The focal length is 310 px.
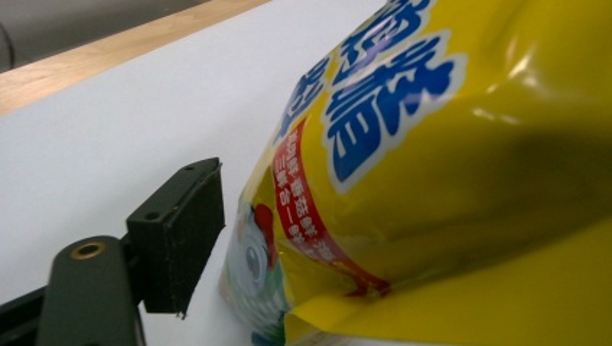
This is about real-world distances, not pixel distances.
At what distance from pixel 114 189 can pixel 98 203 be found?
0.012m

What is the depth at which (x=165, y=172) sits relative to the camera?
0.204 metres

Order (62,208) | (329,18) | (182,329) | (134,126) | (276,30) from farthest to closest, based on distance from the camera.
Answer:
1. (329,18)
2. (276,30)
3. (134,126)
4. (62,208)
5. (182,329)

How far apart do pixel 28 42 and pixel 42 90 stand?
2.776 ft

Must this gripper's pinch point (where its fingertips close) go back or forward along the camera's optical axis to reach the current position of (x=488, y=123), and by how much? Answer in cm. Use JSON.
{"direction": "back", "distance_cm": 6.7}

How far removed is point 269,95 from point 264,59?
0.190 ft

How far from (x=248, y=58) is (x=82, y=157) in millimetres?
172

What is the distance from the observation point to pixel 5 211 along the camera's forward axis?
0.171 meters

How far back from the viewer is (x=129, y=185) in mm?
194

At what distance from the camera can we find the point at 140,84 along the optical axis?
0.844ft

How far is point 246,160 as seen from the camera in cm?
22.1

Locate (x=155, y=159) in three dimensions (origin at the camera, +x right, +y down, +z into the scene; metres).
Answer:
(-0.101, -0.009, 0.210)

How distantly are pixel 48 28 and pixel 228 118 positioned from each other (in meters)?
0.969

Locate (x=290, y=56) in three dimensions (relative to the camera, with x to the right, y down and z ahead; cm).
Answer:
(-1.6, -12.0, 32.1)

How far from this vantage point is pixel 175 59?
0.287 m

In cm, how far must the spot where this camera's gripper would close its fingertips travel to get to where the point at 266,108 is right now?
16.6

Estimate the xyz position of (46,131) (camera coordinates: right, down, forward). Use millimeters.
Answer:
(-176, -28, 211)

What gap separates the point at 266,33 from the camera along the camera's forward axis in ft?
1.125

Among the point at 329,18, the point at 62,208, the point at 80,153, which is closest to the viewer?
the point at 62,208

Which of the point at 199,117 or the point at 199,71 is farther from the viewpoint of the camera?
the point at 199,71

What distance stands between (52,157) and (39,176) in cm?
1.6

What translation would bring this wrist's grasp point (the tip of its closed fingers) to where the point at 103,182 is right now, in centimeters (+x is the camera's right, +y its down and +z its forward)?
(-13.5, 0.4, 8.0)

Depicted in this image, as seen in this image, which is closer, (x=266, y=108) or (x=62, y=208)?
(x=62, y=208)

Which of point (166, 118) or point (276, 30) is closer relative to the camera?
point (166, 118)

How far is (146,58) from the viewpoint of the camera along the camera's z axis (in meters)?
0.281

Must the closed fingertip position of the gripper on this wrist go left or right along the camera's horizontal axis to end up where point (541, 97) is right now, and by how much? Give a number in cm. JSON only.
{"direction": "right", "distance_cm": 2.2}

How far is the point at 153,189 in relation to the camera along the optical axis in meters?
0.194
